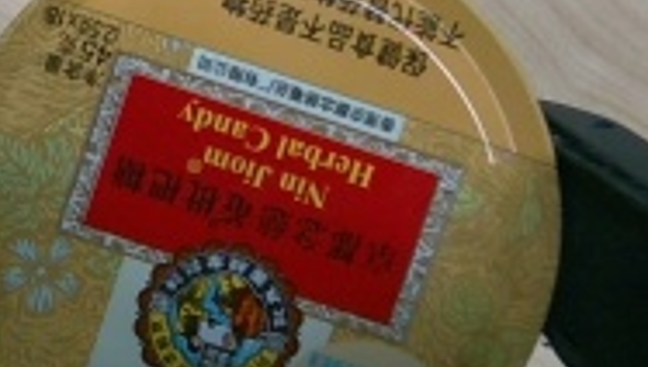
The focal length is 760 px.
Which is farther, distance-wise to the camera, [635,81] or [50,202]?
[635,81]

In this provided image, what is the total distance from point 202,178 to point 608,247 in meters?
0.042

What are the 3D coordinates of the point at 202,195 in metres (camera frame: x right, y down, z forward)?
(-0.013, 0.001, 0.078)

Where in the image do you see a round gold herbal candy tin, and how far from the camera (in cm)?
(247, 212), 7.9 cm

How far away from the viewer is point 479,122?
83mm

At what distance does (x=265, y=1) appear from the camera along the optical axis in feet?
0.252

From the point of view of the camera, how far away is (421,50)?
81 mm

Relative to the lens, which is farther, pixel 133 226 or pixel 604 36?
pixel 604 36

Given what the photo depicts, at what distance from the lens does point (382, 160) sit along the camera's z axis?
0.081 m

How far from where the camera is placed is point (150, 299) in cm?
7.9

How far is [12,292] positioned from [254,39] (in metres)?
0.037

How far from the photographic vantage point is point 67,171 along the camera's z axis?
0.248ft

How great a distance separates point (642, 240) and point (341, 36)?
0.114ft

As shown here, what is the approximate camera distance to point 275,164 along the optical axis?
7.9cm

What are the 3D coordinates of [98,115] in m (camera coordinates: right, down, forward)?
(-0.023, -0.007, 0.075)

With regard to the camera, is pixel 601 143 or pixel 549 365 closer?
pixel 601 143

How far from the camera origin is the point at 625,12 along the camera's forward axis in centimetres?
27.7
